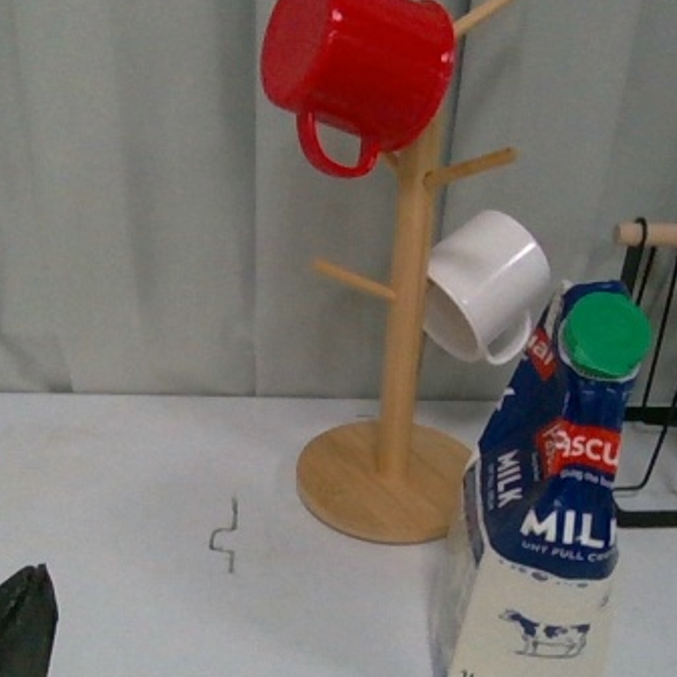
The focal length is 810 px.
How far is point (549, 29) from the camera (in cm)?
46.3
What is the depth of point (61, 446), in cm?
58.2
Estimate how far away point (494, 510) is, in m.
0.343
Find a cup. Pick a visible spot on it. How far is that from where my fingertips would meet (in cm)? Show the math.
Where the fingertips would meet: at (366, 575), depth: about 10.2 cm
Cup: at (357, 55), depth: about 35.7 cm
Ahead = object depth - fingertip depth = 35.7 - 10.2 = 25.5 cm
Right of the fingertips: about 1.9 cm
Down from the fingertips: about -17.7 cm
Total distance = sqrt(ahead^2 + right^2 + down^2) = sqrt(25.5^2 + 1.9^2 + (-17.7)^2) = 31.1 cm
